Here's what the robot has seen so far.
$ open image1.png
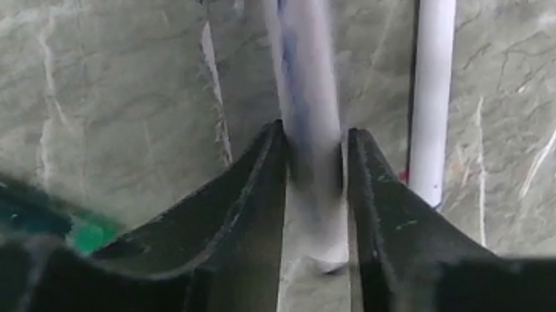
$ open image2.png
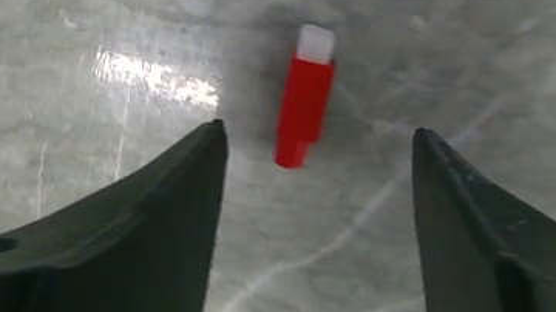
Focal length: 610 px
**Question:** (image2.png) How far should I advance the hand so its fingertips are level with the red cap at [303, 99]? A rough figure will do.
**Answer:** Depth-wise, along the approach, the red cap at [303, 99] lies in front of the fingers by 2 cm.

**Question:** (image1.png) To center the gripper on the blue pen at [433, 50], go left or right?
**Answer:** In the photo, the blue pen at [433, 50] is found to the right of the gripper.

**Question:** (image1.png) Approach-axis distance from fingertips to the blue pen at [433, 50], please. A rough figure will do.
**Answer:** The axial distance from the jaws to the blue pen at [433, 50] is 2 cm.

